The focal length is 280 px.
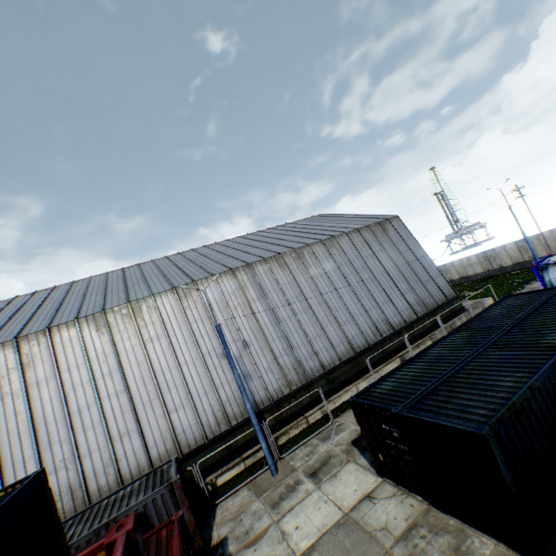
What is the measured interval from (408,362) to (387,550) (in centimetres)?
658

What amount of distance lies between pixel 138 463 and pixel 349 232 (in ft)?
75.2

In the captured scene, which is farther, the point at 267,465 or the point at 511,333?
the point at 267,465

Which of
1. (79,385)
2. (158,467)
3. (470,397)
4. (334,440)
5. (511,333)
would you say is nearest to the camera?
(470,397)

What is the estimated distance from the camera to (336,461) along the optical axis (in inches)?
494

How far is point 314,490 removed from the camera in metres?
11.3

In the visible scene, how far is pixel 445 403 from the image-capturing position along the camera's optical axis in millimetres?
8242

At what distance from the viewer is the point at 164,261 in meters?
28.3

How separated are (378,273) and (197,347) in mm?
16468

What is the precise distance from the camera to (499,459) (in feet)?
20.6

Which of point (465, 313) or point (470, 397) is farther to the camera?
point (465, 313)

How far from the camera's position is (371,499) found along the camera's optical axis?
9688 mm

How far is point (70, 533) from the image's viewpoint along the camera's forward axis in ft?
32.1

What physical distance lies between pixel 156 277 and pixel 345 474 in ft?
61.5

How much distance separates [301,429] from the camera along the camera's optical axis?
17.0 m

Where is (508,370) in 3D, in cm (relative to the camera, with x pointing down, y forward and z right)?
(284, 854, 708)

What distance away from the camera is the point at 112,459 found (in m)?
14.3

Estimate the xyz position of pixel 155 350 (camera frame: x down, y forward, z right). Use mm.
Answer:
(4464, 17109, -7512)

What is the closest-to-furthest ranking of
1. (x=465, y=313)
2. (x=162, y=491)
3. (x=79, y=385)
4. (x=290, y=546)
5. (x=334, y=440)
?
(x=290, y=546)
(x=162, y=491)
(x=334, y=440)
(x=79, y=385)
(x=465, y=313)

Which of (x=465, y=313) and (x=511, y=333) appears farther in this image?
(x=465, y=313)

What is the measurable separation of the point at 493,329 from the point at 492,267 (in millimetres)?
33430

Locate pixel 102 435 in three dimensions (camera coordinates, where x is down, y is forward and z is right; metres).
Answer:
(8.28, 14.60, -9.19)

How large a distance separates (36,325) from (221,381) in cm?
1172
